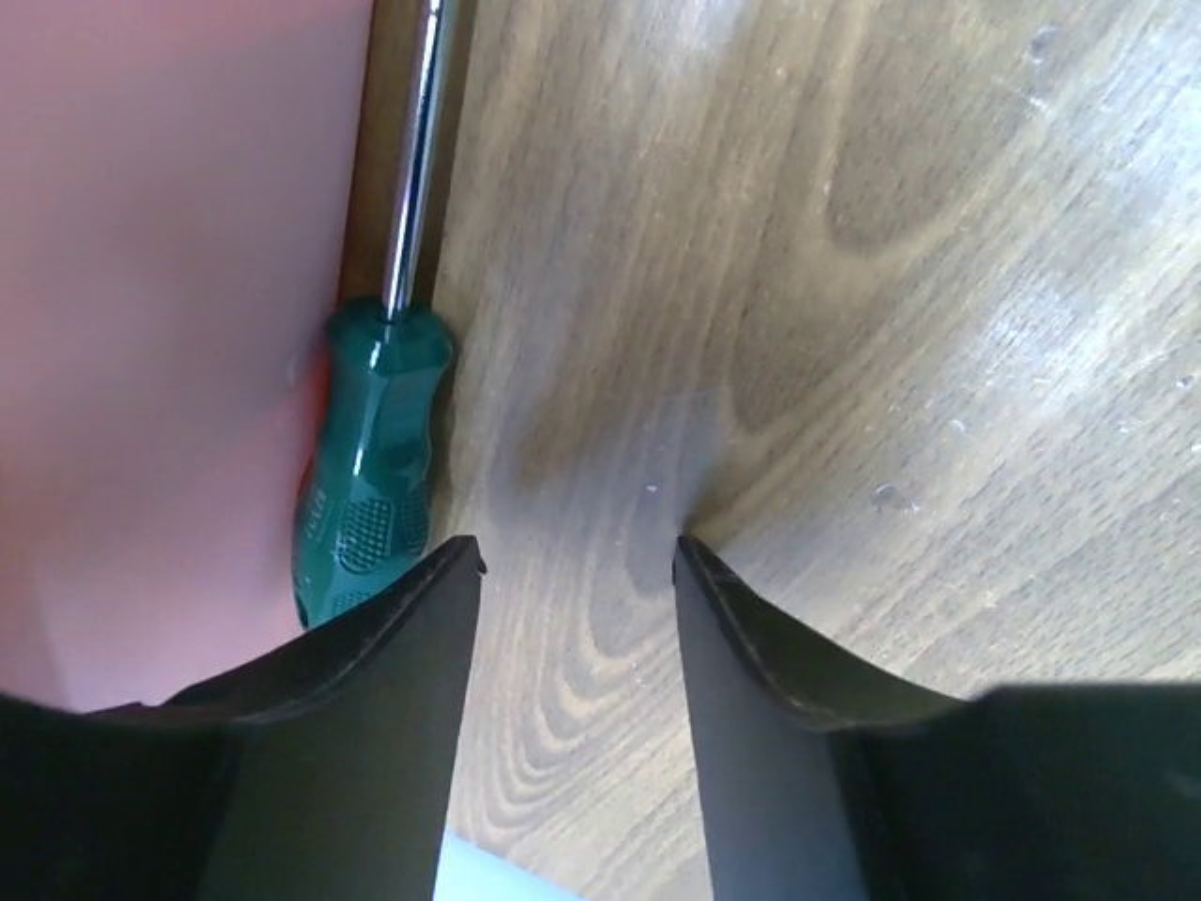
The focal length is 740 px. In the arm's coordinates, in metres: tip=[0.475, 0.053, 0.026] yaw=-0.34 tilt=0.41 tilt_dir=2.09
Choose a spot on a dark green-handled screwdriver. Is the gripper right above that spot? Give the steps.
Dark green-handled screwdriver: at (364, 502)
Going straight down, the gripper lands at: (587, 527)
Gap right in the picture ≈ -0.036 m
Gap up in the picture ≈ 0.015 m
Picture right, in the arm's axes = (cos(yaw), sin(yaw)) = (cos(-0.34), sin(-0.34)) = (0.943, -0.333)
Picture up, in the arm's axes = (-sin(yaw), cos(yaw)) = (0.333, 0.943)
Move = gap right × picture right + gap up × picture up = -0.036 × (0.943, -0.333) + 0.015 × (0.333, 0.943) = (-0.029, 0.026) m
New position = tip + move = (0.475, 0.053) + (-0.029, 0.026) = (0.446, 0.079) m
Length of the move = √((-0.029)² + 0.026²) = 0.039 m
Lined up (within 0.02 m)? 0.039 ≥ 0.02, so no
